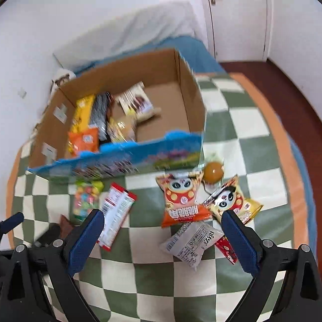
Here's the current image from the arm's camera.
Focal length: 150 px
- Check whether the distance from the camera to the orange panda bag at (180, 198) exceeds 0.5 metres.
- no
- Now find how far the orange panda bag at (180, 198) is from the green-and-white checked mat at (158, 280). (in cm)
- 17.0 centimetres
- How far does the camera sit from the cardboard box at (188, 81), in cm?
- 26.8 centimetres
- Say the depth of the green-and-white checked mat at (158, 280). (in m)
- 0.227 metres
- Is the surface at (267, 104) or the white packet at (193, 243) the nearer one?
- the white packet at (193, 243)
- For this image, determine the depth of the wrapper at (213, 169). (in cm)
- 26.2 centimetres
